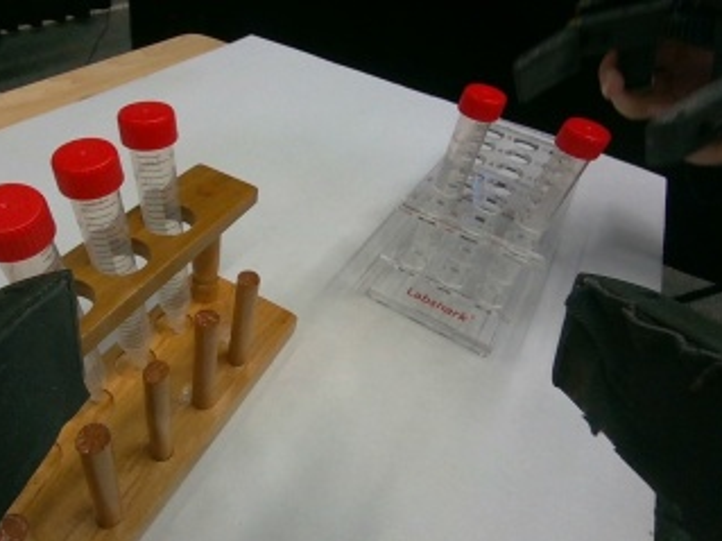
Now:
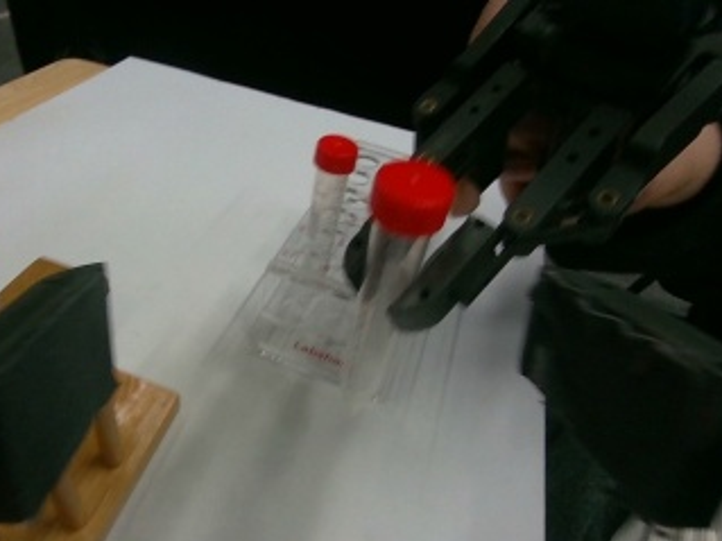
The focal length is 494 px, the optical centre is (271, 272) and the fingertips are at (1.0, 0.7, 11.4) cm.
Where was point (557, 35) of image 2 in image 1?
out of view
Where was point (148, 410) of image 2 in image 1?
[269, 323]
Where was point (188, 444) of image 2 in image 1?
[301, 363]
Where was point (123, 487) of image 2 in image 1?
[244, 384]
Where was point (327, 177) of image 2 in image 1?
[467, 125]
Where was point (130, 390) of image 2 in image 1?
[258, 301]
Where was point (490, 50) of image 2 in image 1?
out of view
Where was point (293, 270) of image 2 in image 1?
[422, 210]
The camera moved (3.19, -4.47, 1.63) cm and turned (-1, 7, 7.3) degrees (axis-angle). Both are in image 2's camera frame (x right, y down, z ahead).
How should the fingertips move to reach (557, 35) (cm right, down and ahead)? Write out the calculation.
In image 1: out of view, so can't triangulate
Depth ≈ 16.2 cm
Right of the camera ≈ 9.5 cm
Down from the camera ≈ -7.9 cm
From the fingertips = (right, down, depth) - fingertips = (9.5, -7.9, 16.2) - (1.0, 0.7, 11.4) = (8.5, -8.6, 4.8) cm
Between the fingers? no
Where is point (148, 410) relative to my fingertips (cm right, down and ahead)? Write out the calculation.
In image 1: (269, 323)
Lens distortion: small
Corrected for the turn = (269, 323) rotated by (1, -7, -7.3) degrees = (215, 318)
Parallax in y = 318 - 410 = -92 px
Pixels from centre = 318 - 272 = 46 px
Depth = (focal length * move down - pixels from centre * move ahead) / parallax = (494 * (-4.47) - 46 * 1.63) / (-92) = (-2208.18 - 74.98) / (-92) = -2283.16 / (-92) = 24.8 cm
Right of the camera = (x - centre x) * depth / focal length = (148 - 271) * 24.8 / 494 = -6.2 cm
Down from the camera = (y - centre y) * depth / focal length = (410 - 272) * 24.8 / 494 = 6.9 cm
From the fingertips = (right, down, depth) - fingertips = (-6.2, 6.9, 24.8) - (1.0, 0.7, 11.4) = (-7.2, 6.2, 13.4) cm
Between the fingers? no
